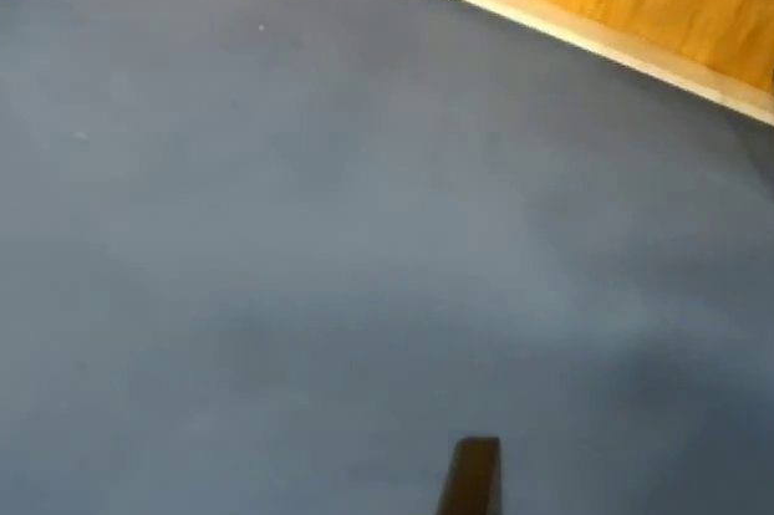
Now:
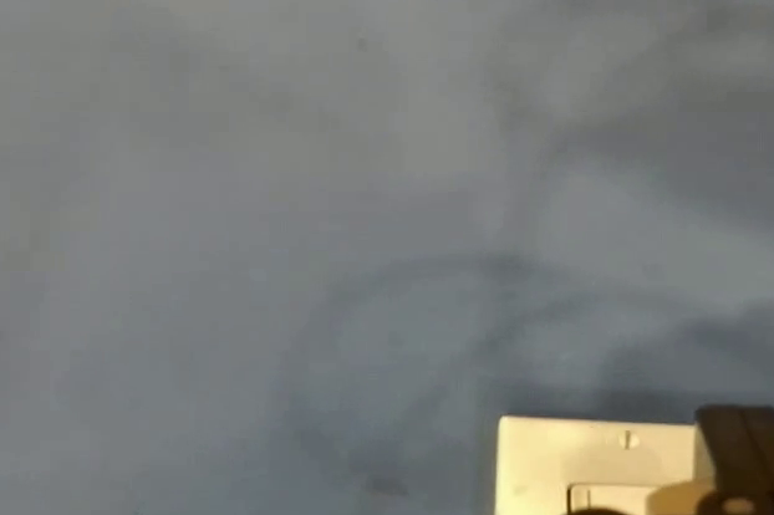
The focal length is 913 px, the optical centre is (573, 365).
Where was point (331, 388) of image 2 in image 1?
out of view
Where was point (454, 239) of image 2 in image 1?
out of view
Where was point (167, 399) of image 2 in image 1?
out of view
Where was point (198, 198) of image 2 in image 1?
out of view
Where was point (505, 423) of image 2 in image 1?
out of view
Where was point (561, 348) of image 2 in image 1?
out of view
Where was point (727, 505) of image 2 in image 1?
on the gripper
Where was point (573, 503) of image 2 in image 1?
out of view
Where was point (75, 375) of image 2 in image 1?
out of view
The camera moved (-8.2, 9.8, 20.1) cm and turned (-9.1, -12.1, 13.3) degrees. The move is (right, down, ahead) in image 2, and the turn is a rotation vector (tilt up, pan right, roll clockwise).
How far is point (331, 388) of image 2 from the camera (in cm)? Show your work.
Match in image 1: out of view, so can't triangulate
Depth ≈ 25.7 cm
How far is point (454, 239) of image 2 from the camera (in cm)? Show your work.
Match in image 1: out of view, so can't triangulate
Depth ≈ 28.5 cm
